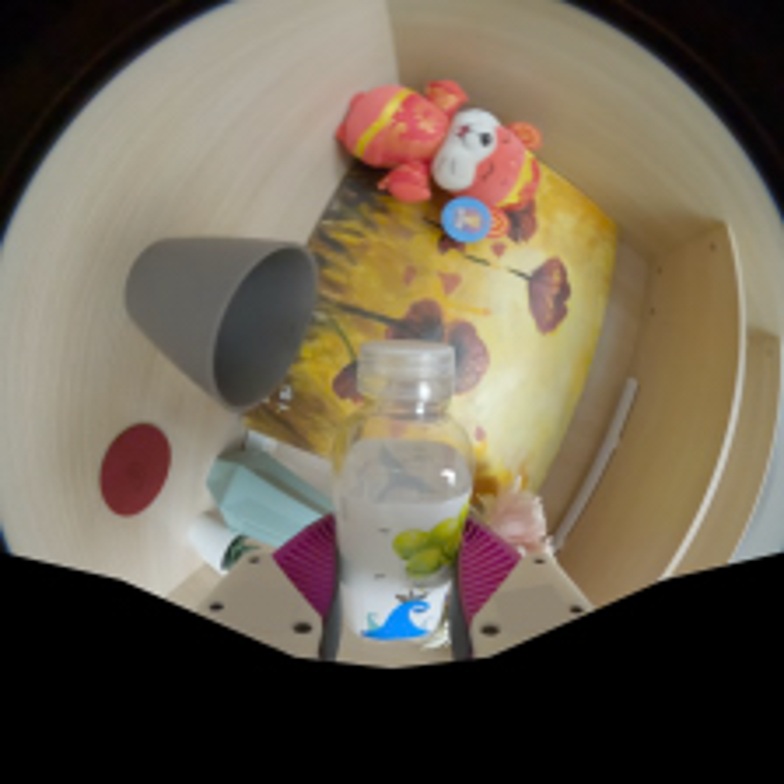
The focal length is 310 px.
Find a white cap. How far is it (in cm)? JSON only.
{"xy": [397, 369], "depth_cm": 10.5}
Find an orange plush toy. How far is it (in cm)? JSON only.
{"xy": [418, 138], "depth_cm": 22.1}
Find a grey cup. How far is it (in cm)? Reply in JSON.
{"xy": [232, 313], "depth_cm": 17.7}
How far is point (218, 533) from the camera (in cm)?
28.5
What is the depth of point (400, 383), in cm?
10.5
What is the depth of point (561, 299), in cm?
34.9
